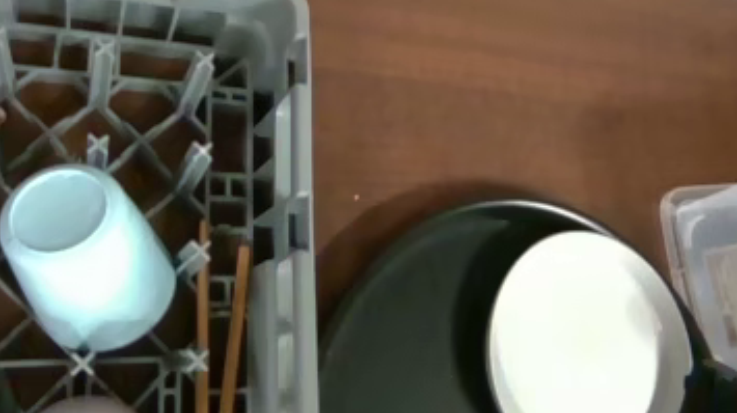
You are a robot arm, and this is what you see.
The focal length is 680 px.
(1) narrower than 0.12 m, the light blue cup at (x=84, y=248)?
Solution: yes
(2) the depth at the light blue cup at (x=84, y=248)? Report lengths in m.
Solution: 0.300 m
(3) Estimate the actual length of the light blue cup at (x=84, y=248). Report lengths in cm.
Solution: 9.5 cm
